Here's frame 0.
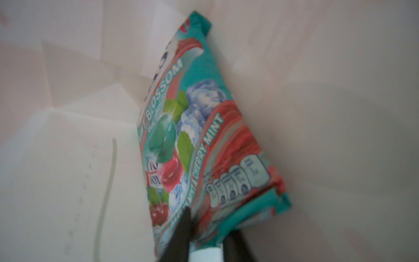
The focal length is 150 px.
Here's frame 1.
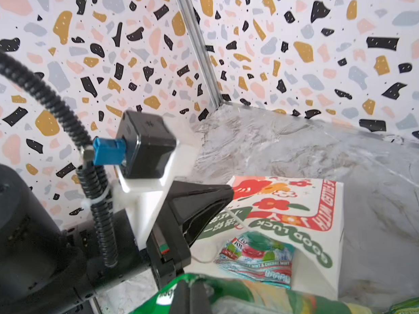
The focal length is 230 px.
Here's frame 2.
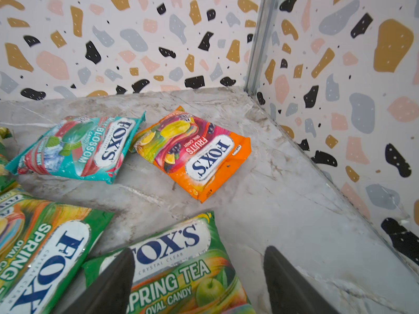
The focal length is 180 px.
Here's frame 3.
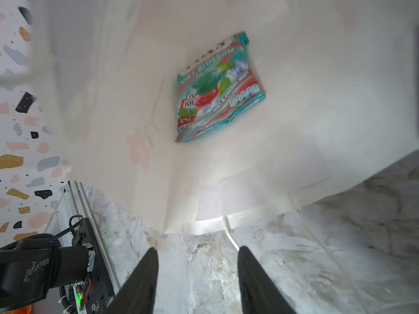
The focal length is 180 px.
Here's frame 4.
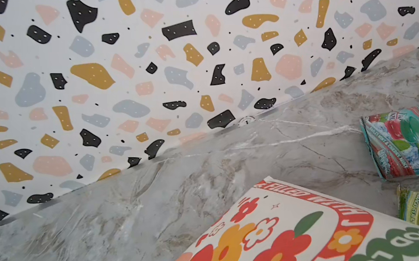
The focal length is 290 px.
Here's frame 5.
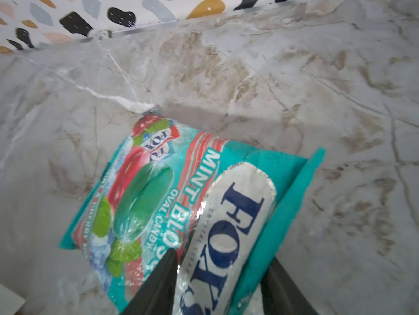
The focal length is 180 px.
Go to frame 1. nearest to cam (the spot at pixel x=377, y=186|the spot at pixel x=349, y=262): the spot at pixel x=349, y=262
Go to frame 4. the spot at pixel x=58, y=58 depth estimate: 20.3 inches
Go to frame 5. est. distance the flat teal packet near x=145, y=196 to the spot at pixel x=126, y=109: 5.3 inches
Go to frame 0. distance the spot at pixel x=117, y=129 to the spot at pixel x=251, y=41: 7.0 inches
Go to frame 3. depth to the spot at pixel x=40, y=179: 19.5 inches
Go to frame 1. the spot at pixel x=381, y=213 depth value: 18.1 inches
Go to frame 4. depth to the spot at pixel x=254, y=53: 21.9 inches
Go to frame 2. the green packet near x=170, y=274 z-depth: 5.8 inches
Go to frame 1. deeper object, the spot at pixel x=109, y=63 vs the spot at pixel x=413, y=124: the spot at pixel x=109, y=63
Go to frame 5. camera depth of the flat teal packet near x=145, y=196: 4.3 inches
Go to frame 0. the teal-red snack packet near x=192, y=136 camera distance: 3.7 inches
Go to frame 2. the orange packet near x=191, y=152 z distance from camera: 9.9 inches
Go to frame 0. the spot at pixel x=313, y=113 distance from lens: 2.5 inches
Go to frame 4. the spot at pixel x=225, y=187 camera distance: 19.8 inches
